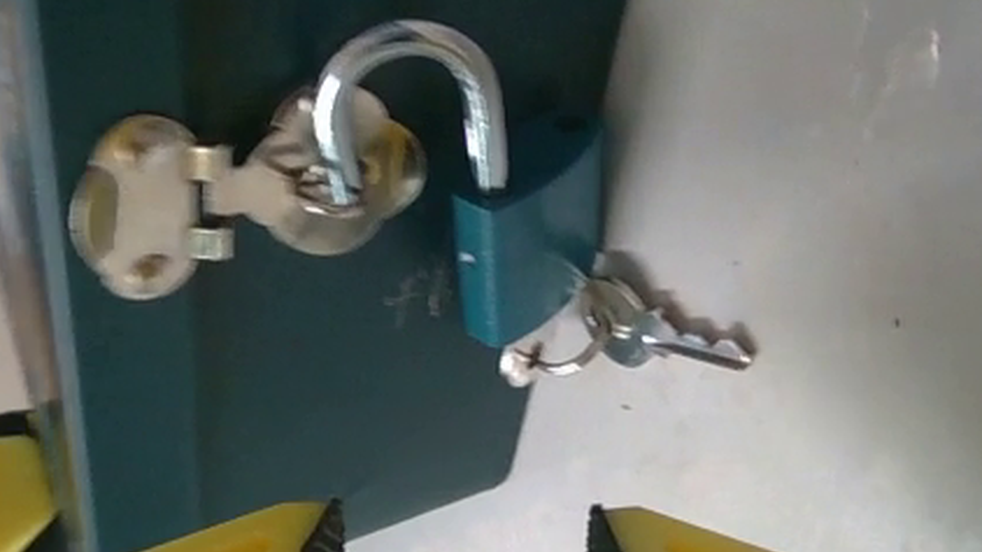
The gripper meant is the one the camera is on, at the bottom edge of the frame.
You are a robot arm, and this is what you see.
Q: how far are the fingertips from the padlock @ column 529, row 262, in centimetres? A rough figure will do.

Around 4 cm

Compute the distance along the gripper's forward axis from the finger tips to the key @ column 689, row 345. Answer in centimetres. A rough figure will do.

Around 3 cm

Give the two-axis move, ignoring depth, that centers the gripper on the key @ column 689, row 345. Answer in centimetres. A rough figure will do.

Right by 3 cm; up by 0 cm

